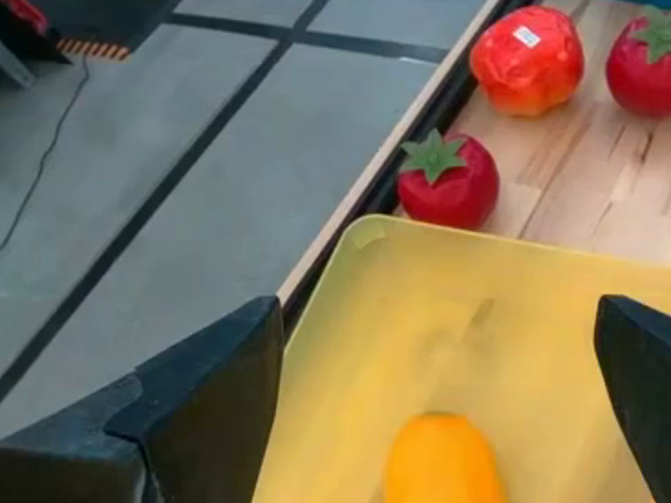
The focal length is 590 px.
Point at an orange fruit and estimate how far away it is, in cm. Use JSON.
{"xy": [445, 474], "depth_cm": 27.4}
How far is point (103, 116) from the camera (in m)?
2.217
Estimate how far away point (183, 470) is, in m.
0.067
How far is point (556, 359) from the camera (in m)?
0.343
